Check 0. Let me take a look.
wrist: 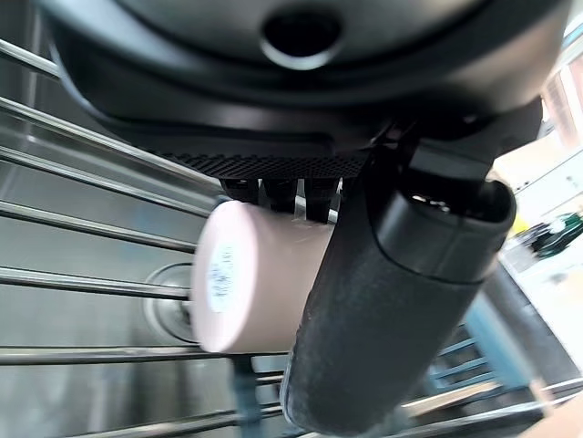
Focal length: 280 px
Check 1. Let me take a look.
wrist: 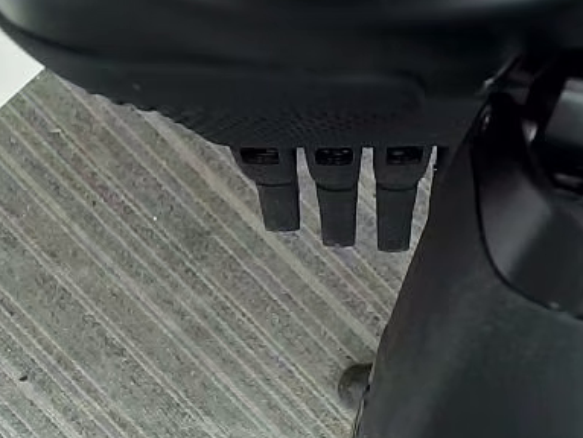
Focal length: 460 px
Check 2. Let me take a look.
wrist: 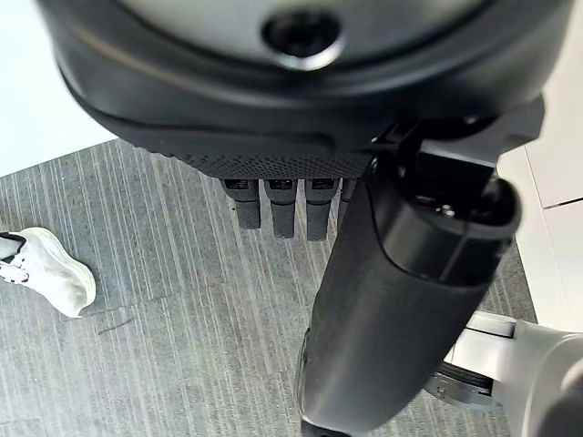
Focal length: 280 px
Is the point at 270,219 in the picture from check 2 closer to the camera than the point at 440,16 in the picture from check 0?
No.
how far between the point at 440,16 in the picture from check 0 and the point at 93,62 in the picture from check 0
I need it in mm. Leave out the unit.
52
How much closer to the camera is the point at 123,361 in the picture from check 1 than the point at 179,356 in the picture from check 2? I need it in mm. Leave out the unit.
96
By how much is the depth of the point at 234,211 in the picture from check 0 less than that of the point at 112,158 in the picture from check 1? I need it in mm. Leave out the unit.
442
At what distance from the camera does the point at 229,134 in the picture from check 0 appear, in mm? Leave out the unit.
55
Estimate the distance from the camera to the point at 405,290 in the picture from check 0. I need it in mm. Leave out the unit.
60
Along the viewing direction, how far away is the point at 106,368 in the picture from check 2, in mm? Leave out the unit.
667
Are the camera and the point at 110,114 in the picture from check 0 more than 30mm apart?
Yes.
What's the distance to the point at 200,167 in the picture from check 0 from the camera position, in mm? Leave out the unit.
84
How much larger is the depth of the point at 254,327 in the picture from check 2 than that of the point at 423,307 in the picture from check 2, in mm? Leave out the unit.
567
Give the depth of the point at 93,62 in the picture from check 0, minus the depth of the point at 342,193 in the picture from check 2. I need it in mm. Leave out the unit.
-79
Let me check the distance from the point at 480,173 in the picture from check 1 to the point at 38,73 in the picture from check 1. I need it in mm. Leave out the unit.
636
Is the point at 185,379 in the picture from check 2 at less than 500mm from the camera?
No.
